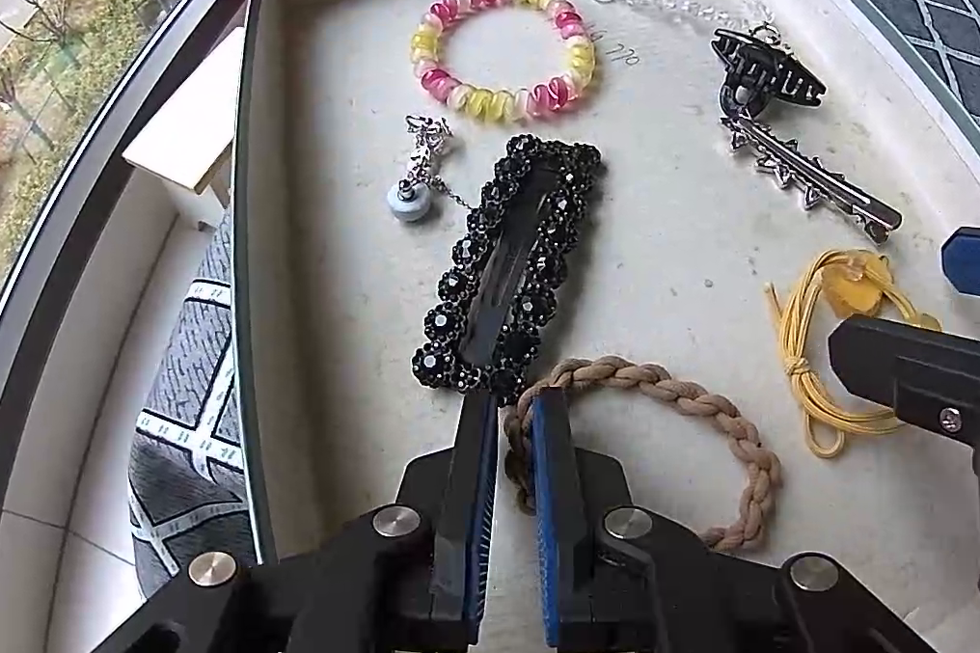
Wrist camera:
width across the black beaded snap hair clip at <503, 279> (mm) ... 28
estimated depth of the black beaded snap hair clip at <503, 279> (mm) ... 144
the silver hair pin at <412, 192> z-depth (mm) ... 160
